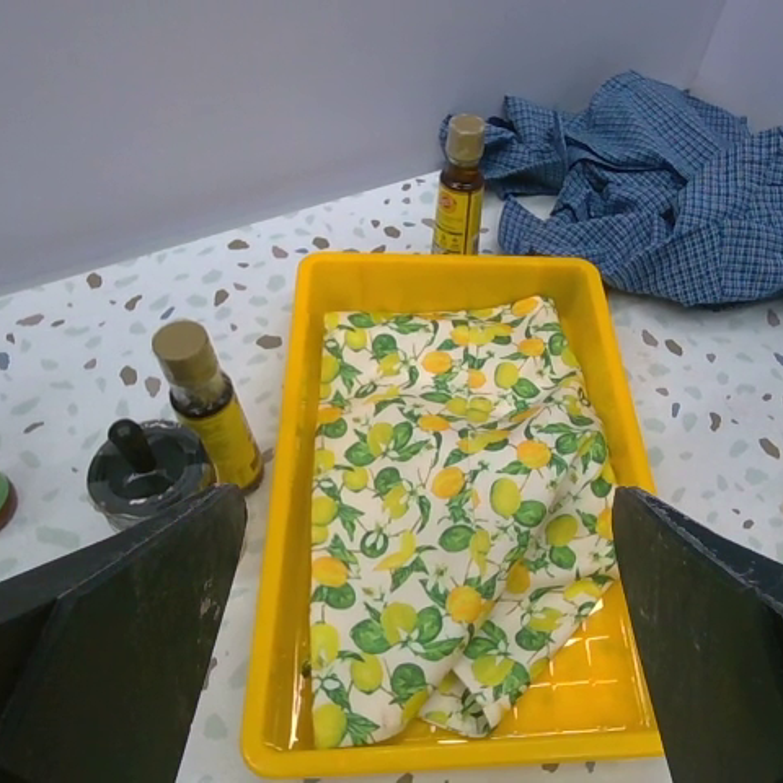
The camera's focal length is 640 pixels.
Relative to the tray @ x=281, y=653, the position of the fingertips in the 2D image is higher.
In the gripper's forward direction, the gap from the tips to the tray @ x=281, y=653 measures 48 mm.
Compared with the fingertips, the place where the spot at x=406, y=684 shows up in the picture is lower.
